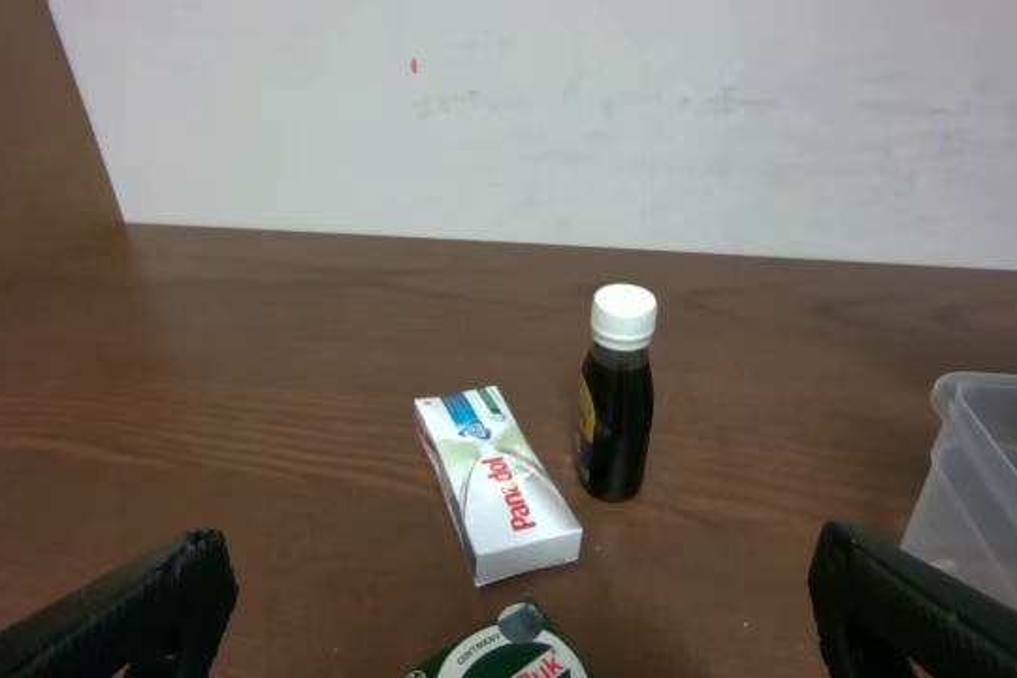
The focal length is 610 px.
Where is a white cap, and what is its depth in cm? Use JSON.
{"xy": [626, 304], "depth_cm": 27.6}
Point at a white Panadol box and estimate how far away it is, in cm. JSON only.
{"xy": [513, 518], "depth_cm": 27.6}
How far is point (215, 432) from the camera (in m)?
0.37
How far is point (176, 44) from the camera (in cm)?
54.0
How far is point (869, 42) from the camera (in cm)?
46.7
